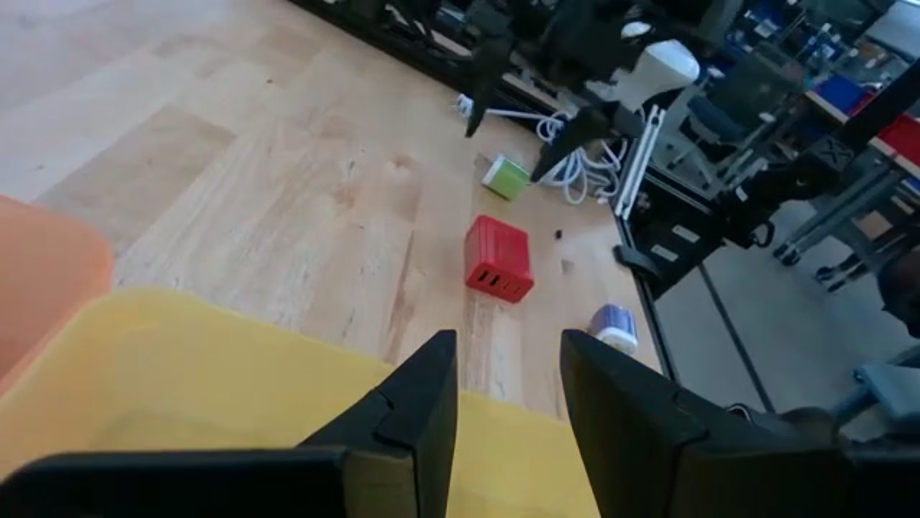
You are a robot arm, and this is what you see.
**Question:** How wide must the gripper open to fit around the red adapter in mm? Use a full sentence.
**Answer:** Measured across, the red adapter comes to 52 mm.

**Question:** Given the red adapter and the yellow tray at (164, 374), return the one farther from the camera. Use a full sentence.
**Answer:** As for the red adapter and the yellow tray at (164, 374), the farther away is the red adapter.

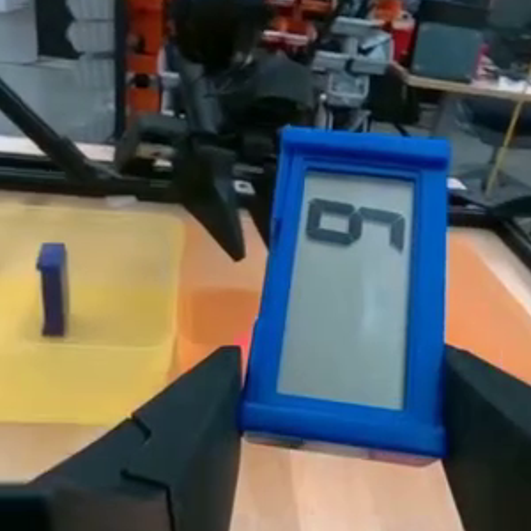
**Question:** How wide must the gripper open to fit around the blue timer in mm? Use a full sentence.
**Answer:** Measured across, the blue timer comes to 32 mm.

